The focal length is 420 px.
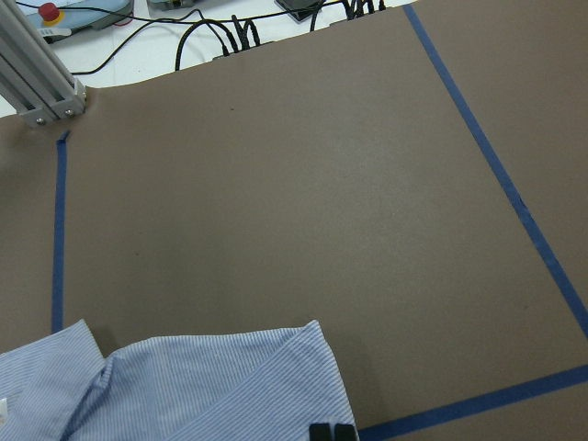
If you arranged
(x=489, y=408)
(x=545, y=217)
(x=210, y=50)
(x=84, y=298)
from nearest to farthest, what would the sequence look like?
(x=489, y=408) < (x=545, y=217) < (x=84, y=298) < (x=210, y=50)

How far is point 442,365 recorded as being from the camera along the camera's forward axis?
30.1 centimetres

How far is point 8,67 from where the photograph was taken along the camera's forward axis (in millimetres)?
398

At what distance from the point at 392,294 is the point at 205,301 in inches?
5.92

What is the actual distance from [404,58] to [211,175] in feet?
0.77

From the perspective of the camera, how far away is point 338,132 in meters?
0.41

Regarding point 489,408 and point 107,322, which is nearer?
point 489,408

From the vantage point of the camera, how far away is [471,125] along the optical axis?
39.1 cm

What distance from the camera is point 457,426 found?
283 millimetres

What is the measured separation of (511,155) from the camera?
372 millimetres

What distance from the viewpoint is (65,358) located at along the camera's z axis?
1.097 ft

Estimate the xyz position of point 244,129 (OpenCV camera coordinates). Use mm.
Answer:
(-50, -90, 426)

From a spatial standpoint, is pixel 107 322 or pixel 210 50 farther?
pixel 210 50

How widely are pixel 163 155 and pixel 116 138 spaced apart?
6.1 centimetres

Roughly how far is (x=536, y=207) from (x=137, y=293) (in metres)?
0.34

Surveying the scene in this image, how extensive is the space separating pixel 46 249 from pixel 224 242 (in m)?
0.17

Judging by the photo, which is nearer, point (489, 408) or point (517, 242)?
point (489, 408)

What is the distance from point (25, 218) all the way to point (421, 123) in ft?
1.28

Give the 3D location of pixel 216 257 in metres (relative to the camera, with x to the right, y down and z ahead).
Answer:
(-0.067, 0.033, 0.364)

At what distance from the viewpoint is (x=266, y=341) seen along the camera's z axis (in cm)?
32.1

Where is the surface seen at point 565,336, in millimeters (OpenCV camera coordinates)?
(191, 83, 299)

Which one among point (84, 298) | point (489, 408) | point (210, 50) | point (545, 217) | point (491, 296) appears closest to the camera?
point (489, 408)

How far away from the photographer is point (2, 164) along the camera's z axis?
0.45 metres
